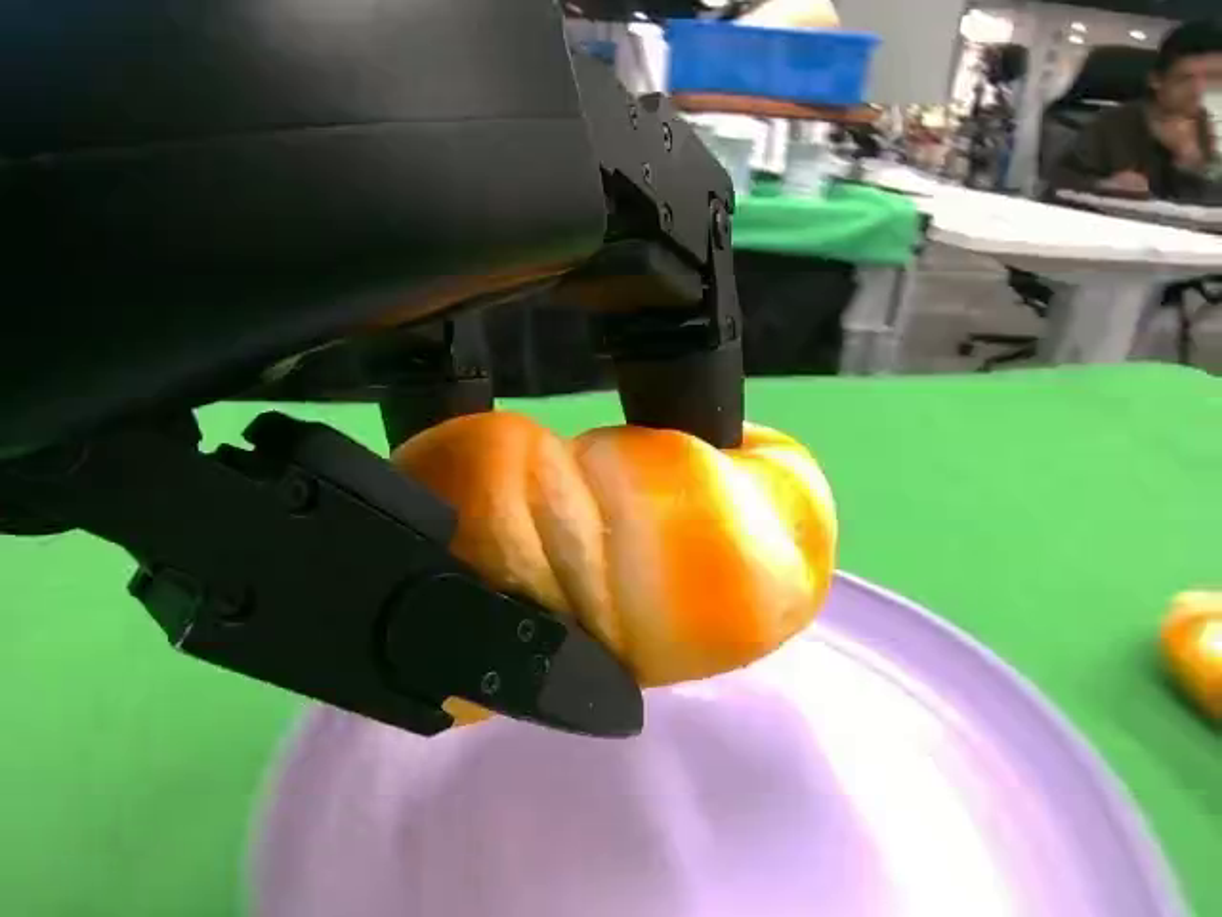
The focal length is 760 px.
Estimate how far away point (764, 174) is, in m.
0.869
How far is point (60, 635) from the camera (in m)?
0.249
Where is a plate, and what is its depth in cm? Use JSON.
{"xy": [875, 772], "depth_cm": 20.8}
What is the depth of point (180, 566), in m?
0.075
